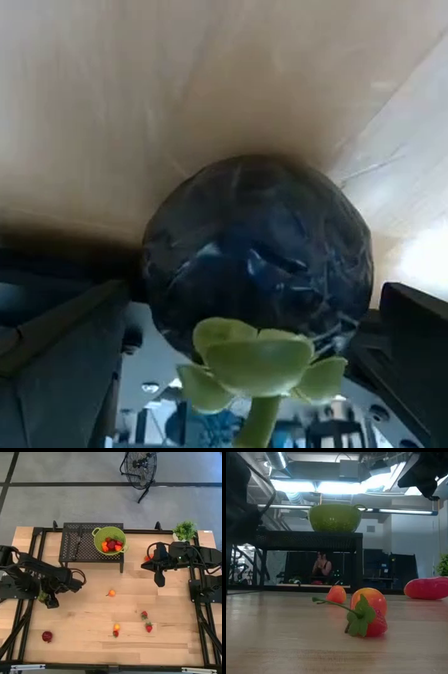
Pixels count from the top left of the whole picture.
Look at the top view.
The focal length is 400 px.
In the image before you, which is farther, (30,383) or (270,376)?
(270,376)

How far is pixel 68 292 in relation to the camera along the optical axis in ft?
0.44

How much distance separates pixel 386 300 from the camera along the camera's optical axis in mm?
105

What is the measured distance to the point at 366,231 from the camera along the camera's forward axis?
105 millimetres

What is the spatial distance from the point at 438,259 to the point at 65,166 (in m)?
0.14

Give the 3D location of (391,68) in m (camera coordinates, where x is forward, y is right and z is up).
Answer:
(0.092, 0.038, 0.035)

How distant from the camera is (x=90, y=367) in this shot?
8.3 centimetres

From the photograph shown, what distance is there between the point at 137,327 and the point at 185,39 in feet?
0.36

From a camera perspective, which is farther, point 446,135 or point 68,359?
point 446,135

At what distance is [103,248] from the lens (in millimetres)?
152

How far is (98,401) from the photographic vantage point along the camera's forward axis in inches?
3.53

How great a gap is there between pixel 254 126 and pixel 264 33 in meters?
0.03

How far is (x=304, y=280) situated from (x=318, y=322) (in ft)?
0.04

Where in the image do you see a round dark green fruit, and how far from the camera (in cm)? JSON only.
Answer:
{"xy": [257, 237], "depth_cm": 8.7}

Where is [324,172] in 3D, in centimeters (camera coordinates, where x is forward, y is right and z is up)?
(12.0, 2.9, 1.5)

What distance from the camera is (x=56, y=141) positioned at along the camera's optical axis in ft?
0.35

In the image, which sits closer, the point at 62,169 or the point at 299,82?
the point at 299,82

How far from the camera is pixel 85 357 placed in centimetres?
8.0
